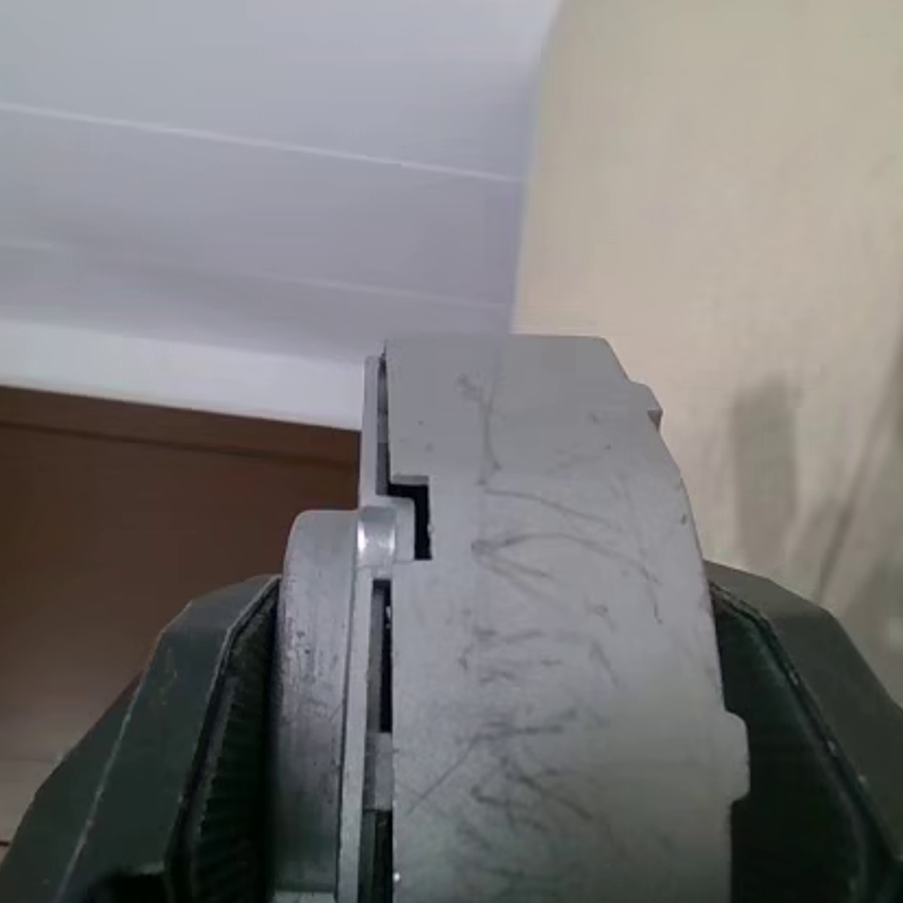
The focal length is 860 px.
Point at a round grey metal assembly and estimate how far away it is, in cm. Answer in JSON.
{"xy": [511, 753], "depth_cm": 6.7}
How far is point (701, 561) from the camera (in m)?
0.07
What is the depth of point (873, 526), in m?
0.17
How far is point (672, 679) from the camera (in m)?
0.07
